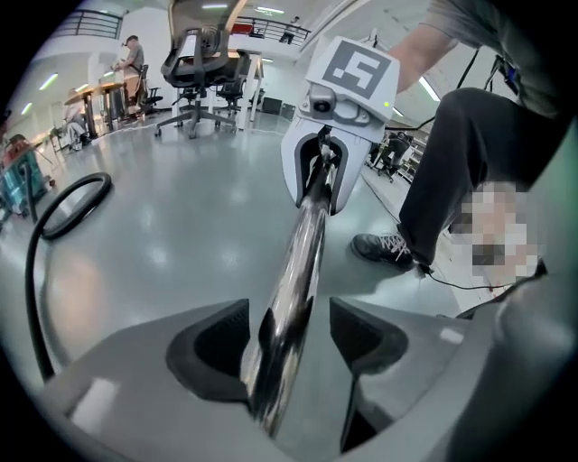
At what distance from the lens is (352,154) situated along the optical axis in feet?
0.449

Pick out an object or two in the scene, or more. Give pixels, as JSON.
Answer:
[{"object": "wand", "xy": [302, 262]}]

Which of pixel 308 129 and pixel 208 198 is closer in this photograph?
pixel 308 129

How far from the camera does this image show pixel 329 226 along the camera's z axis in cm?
38.9

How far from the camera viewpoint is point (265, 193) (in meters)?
0.428

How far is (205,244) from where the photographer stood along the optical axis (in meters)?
0.258

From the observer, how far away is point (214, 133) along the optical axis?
2.869ft

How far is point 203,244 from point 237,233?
7.8 centimetres

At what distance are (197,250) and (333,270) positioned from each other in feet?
0.959

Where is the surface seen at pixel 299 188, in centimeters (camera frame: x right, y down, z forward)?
(1.0, -5.3, 15.9)

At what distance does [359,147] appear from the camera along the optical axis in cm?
13.4

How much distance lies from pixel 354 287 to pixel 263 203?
0.323m

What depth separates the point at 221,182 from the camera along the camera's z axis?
415 millimetres

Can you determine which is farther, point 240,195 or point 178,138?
point 178,138

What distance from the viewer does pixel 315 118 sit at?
0.131 m

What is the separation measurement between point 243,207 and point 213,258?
168 mm

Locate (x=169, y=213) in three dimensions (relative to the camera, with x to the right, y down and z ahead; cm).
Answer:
(-31.7, -4.9, 28.3)

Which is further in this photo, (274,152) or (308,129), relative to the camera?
(274,152)
